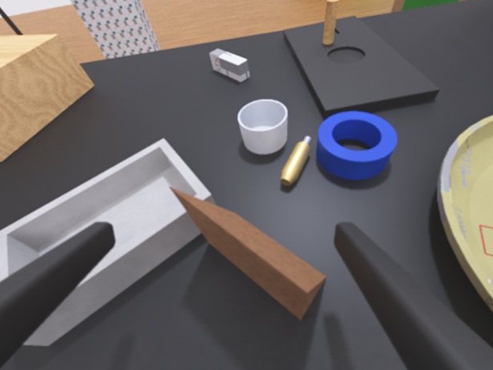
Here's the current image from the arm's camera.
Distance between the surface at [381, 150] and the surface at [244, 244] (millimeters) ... 118
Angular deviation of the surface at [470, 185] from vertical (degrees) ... 69
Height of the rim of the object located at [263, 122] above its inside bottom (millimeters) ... 20
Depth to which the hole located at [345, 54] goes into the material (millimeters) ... 3
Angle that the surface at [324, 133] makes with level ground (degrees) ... 0
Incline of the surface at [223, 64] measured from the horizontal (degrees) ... 90
